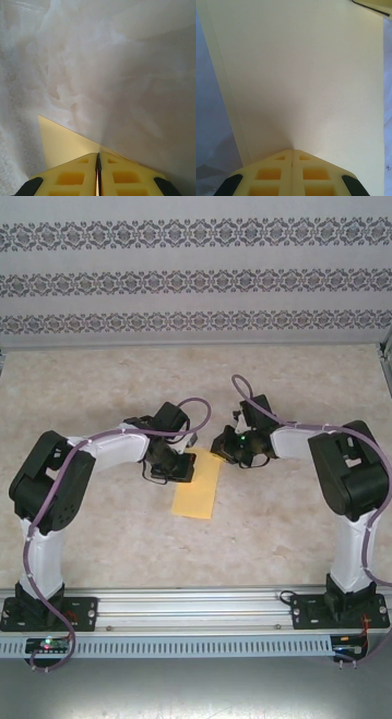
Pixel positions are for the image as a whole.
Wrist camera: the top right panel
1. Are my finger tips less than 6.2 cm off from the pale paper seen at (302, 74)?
Yes
